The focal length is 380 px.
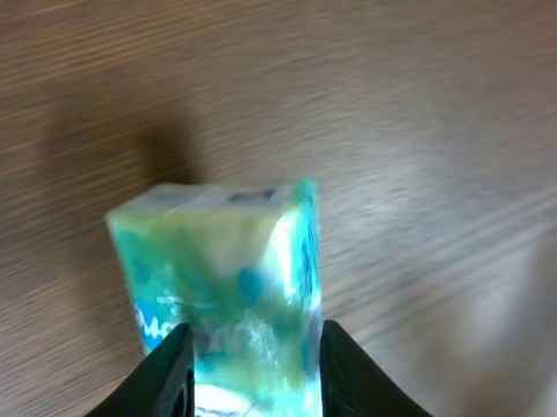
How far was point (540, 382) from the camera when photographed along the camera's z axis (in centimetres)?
23.7

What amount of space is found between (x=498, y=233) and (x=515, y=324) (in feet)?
0.207

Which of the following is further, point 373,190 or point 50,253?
point 373,190

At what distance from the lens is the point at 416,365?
0.189m

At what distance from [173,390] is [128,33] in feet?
0.308

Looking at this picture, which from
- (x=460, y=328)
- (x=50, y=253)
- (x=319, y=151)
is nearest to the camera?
(x=50, y=253)

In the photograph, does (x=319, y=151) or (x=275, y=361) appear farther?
(x=319, y=151)

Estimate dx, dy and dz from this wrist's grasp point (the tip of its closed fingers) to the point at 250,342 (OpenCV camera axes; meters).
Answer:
(-0.001, -0.002, -0.006)

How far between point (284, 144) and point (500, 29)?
3.97 inches

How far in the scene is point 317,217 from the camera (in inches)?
5.66

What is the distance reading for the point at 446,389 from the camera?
20.4 centimetres

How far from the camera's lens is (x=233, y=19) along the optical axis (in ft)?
0.373

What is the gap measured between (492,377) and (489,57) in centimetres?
17.2

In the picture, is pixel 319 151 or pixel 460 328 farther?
pixel 460 328

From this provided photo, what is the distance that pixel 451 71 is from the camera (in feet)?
0.489

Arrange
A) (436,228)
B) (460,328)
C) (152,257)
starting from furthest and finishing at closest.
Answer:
(460,328) → (436,228) → (152,257)

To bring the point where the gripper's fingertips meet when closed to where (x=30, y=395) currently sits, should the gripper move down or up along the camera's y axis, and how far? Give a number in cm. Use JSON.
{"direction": "down", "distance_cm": 2.9}

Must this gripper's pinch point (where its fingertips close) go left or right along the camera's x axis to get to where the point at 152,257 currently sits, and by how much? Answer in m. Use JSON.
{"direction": "left", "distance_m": 0.024}

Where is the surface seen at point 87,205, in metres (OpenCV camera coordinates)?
(-0.058, -0.001, 0.112)

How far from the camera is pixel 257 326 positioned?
89mm

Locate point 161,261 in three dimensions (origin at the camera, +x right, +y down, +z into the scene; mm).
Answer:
(-27, 12, 87)

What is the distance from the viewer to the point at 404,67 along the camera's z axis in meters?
0.141

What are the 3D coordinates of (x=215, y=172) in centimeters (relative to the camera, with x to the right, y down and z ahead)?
(-2.1, -1.2, 12.4)

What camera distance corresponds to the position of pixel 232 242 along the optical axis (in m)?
0.084

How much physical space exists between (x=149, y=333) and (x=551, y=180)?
196 mm

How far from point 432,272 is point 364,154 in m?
0.070

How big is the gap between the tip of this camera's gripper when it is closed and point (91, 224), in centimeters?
6.3
